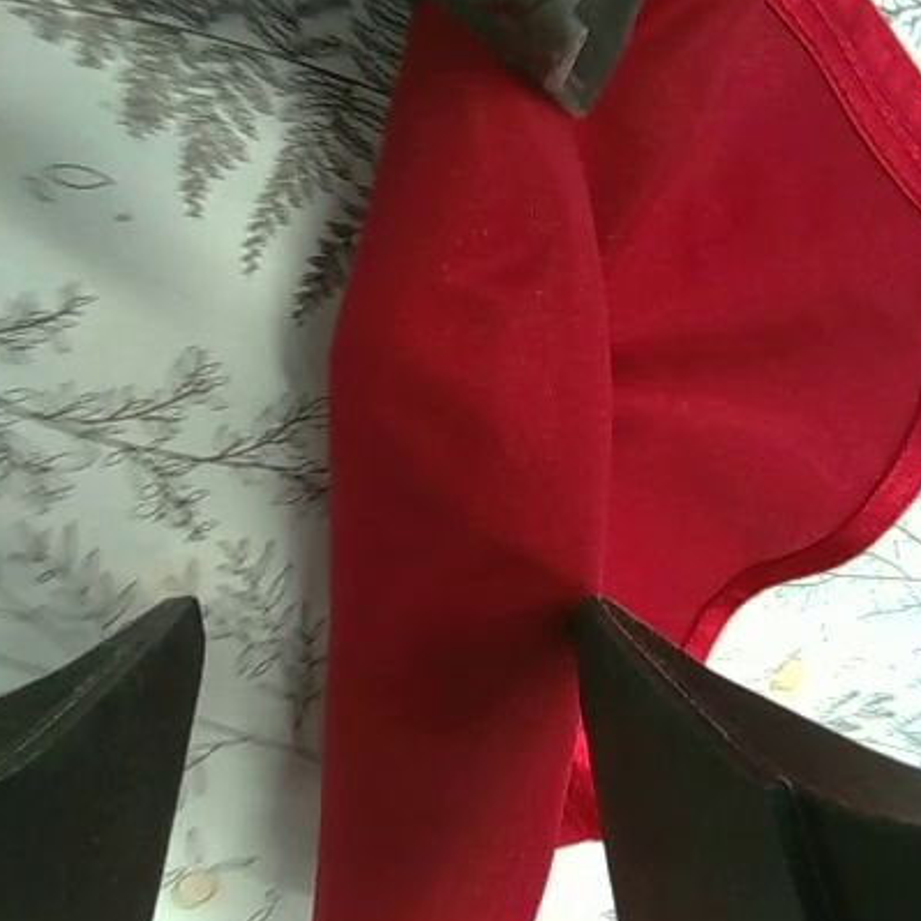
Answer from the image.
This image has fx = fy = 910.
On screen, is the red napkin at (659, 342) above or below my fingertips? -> In the picture, the red napkin at (659, 342) is above the fingertips.
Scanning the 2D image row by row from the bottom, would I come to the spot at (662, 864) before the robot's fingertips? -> Yes.
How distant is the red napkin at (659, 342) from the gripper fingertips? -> The Euclidean distance from the gripper fingertips to the red napkin at (659, 342) is 8.6 cm.
